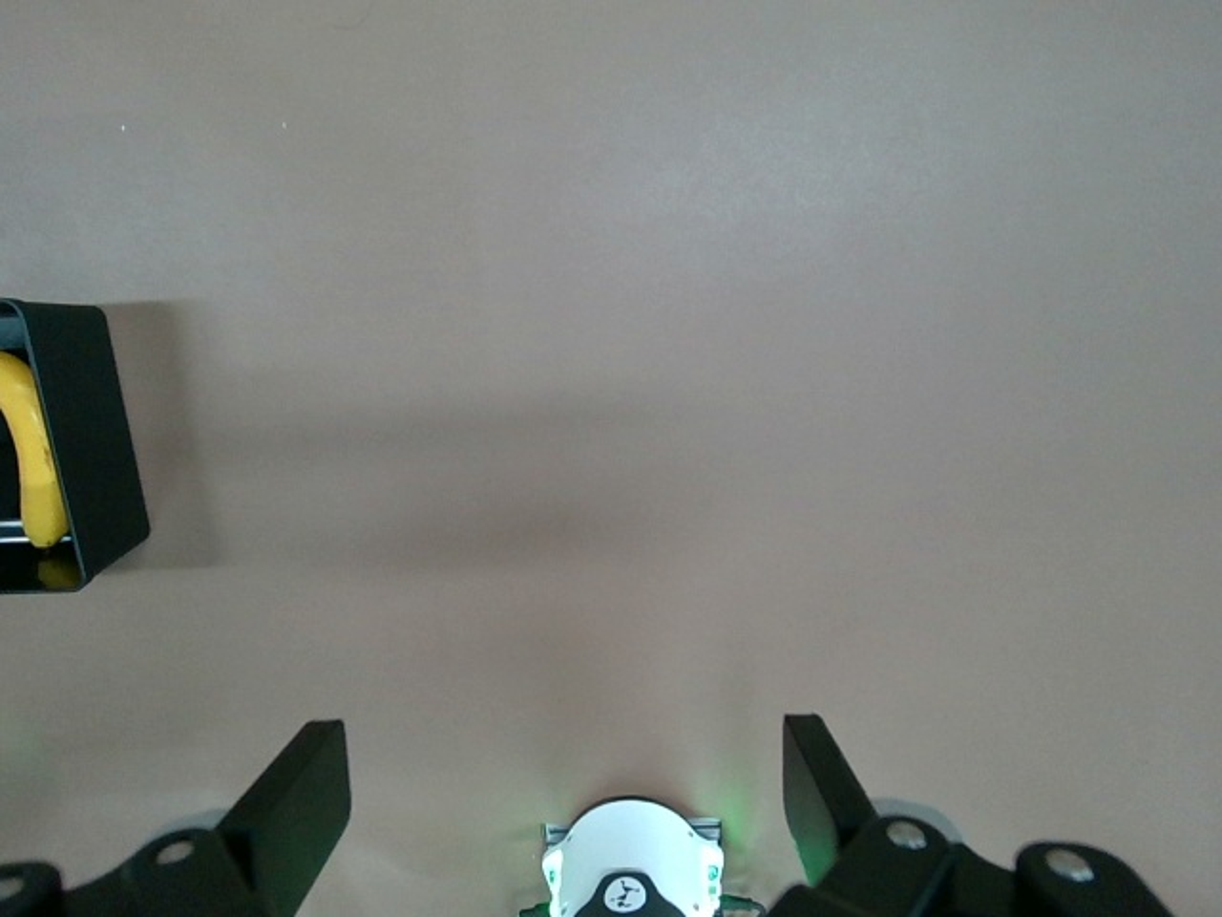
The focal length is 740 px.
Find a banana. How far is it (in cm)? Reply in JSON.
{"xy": [23, 459], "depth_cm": 61.6}
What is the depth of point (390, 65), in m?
0.60
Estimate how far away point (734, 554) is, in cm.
69.0
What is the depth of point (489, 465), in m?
0.68
